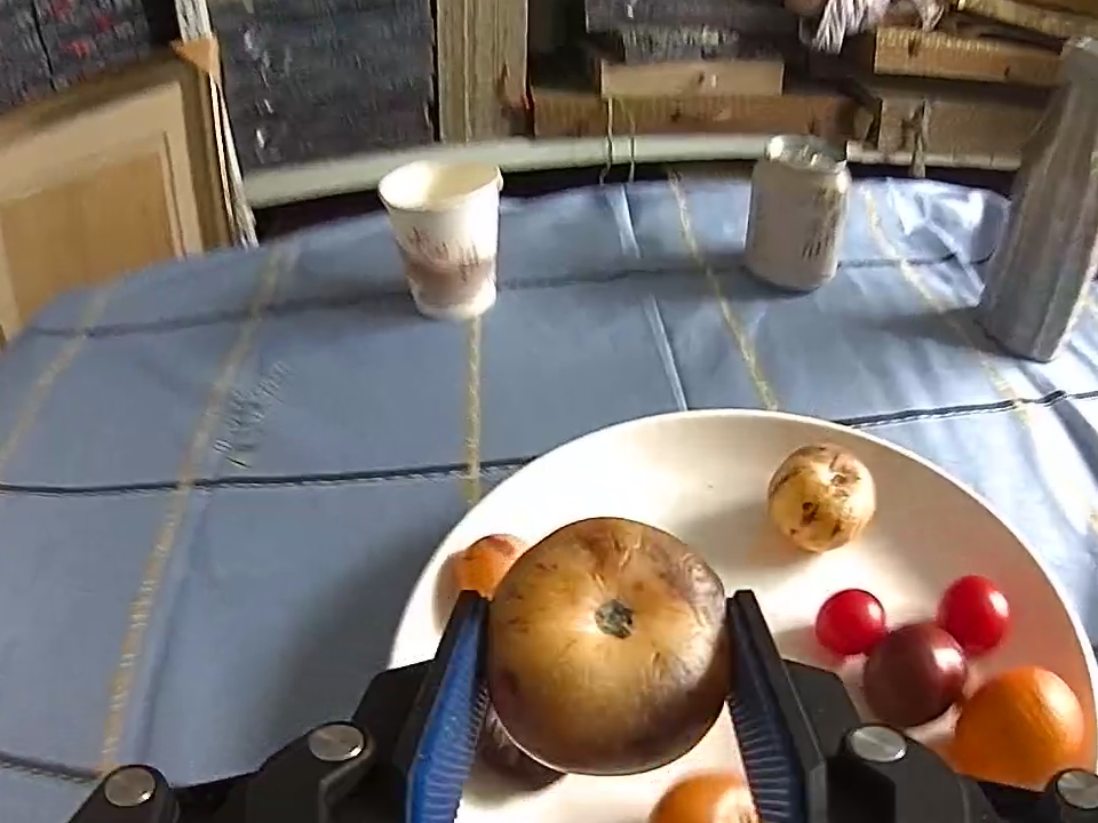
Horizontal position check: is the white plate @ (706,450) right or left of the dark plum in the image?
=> left
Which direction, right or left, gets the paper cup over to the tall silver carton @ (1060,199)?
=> right
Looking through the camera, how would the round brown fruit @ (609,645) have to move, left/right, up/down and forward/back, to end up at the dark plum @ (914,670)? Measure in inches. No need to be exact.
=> 4in right; 2in down; 4in forward
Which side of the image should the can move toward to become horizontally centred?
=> left
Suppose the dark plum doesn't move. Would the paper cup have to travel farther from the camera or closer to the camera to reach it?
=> closer
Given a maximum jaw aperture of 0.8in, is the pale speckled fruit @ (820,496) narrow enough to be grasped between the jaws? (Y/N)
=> N
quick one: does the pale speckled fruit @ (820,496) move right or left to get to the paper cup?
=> left
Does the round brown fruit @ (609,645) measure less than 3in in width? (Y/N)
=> Y
